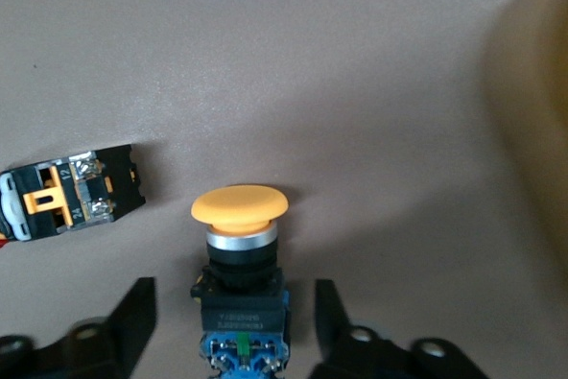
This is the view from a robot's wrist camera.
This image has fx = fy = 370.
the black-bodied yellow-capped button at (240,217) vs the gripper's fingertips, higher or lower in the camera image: higher
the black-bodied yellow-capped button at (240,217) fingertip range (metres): 0.043
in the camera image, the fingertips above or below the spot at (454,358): above
